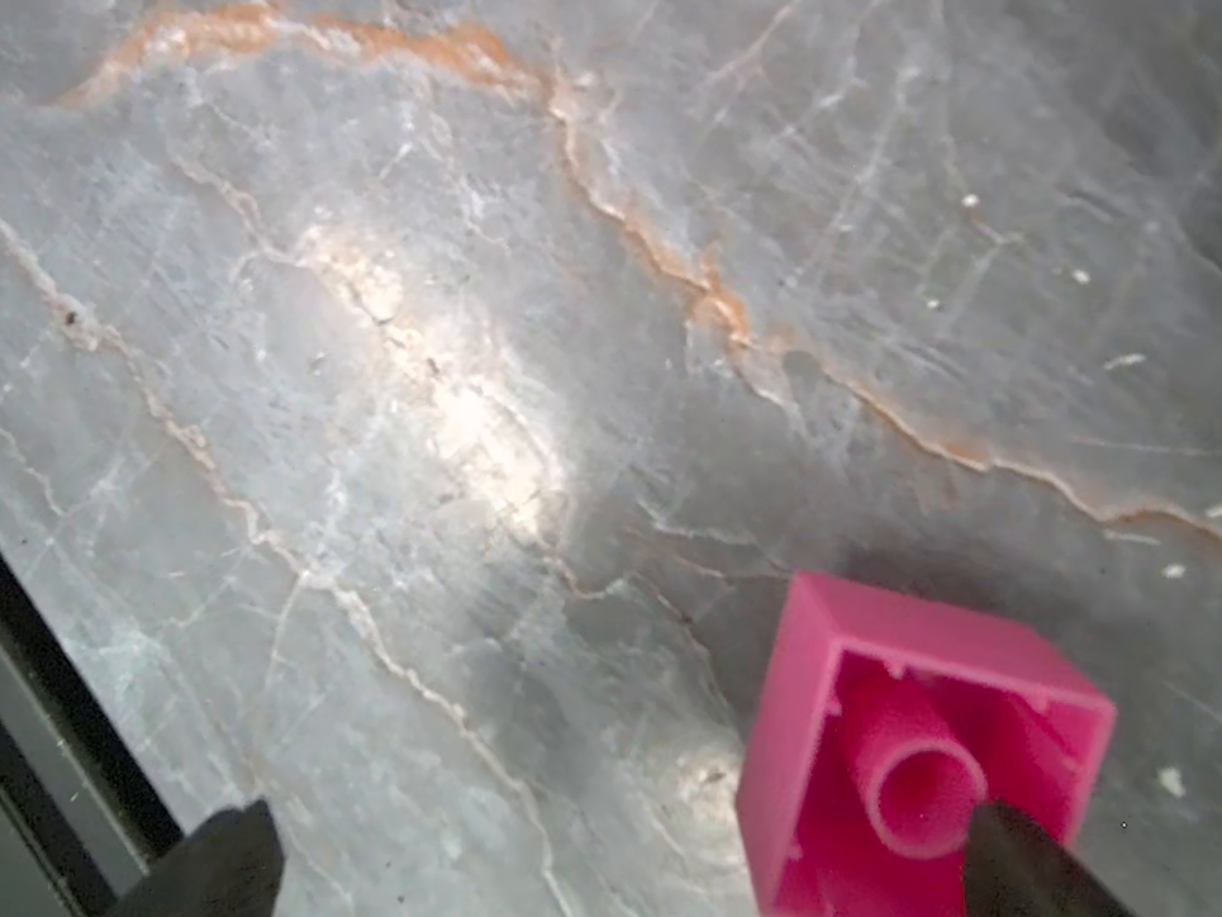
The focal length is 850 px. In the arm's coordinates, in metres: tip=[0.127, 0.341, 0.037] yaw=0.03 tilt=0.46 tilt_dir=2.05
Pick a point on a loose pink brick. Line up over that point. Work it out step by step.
Loose pink brick: at (914, 763)
Where the gripper would land: (671, 727)
Gap right in the image: about 0.031 m
Gap up in the image: about 0.008 m, ignoring height (the point only appears below the landing spot because of the viewpoint)
Image right, in the arm's axes = (cos(yaw), sin(yaw)) = (cos(0.03), sin(0.03)) = (1.000, 0.030)
Image up, in the arm's axes = (-sin(yaw), cos(yaw)) = (-0.030, 1.000)
Move = gap right * image right + gap up * image up = 0.031 * (1.000, 0.030) + 0.008 * (-0.030, 1.000) = (0.031, 0.009) m
Target = tip + move = (0.127, 0.341) + (0.031, 0.009) = (0.158, 0.350) m
Distance to move = sqrt(0.031^2 + 0.009^2) = 0.032 m
Lined up to begin with (within 0.02 m)? 0.032 >= 0.02, so no
